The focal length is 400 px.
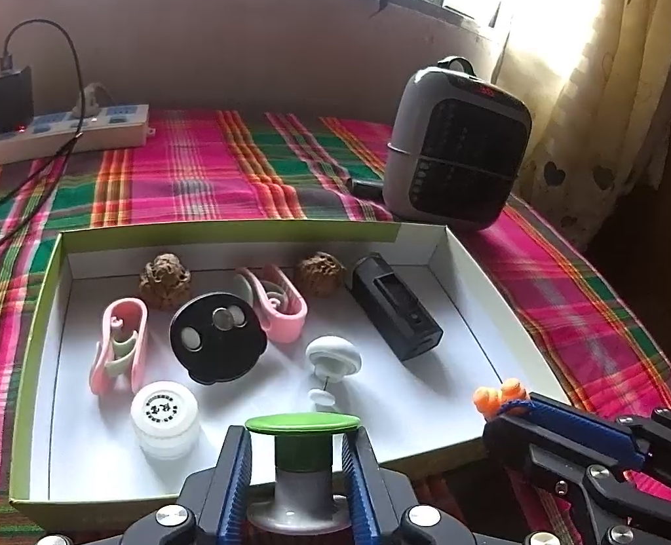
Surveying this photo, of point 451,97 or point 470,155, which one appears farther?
point 470,155

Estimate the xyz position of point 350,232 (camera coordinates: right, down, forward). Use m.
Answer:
(0.009, -0.025, 0.247)

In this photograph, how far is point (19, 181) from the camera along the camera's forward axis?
276 millimetres

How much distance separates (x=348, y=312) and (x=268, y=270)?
0.051 metres

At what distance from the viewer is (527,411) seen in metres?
0.130

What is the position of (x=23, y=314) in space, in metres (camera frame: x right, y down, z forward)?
(-0.168, 0.016, 0.171)

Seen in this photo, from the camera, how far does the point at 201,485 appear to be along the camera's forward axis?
0.081 metres

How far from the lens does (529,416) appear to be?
0.427ft

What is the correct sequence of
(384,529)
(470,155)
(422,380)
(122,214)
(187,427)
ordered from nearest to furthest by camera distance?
1. (384,529)
2. (187,427)
3. (422,380)
4. (122,214)
5. (470,155)

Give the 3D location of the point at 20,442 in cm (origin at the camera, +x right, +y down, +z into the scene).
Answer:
(-10.4, 5.3, 9.5)

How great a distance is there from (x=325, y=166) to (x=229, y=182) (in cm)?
11.0

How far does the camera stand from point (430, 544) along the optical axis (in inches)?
2.53

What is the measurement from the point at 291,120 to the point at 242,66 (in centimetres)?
11.4

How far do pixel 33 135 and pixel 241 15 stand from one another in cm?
31.3

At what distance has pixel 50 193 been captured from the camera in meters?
0.265

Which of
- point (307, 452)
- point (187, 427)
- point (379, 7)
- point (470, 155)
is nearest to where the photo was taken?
point (307, 452)

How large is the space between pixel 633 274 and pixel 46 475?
1.168 metres

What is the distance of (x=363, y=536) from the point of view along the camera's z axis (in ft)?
0.239

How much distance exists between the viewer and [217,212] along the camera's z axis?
0.934ft

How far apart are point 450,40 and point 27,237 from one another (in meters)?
0.677

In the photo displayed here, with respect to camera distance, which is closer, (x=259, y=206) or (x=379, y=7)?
(x=259, y=206)

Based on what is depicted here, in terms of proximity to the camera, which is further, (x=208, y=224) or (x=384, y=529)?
(x=208, y=224)

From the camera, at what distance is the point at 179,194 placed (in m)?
0.291
